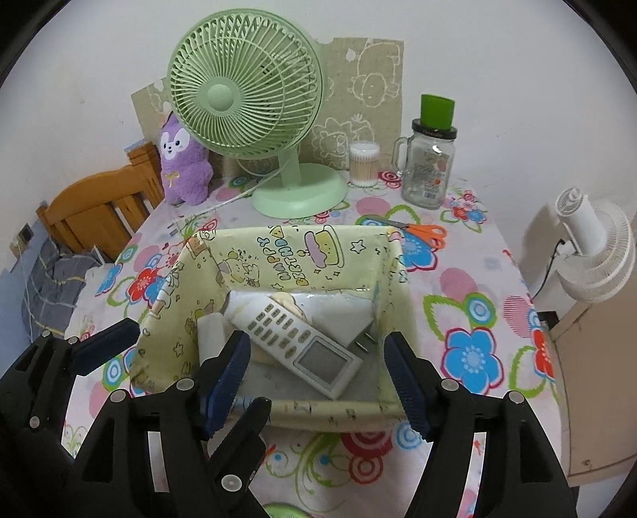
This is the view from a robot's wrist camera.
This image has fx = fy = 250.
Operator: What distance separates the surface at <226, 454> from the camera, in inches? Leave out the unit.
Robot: 2.5
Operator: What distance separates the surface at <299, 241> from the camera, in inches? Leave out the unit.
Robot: 8.6
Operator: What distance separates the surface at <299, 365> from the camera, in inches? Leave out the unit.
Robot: 7.8
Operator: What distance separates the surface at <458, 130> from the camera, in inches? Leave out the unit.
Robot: 14.9
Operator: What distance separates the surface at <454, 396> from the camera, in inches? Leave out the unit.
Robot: 2.6
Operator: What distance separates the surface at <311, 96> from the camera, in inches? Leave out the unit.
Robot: 8.6
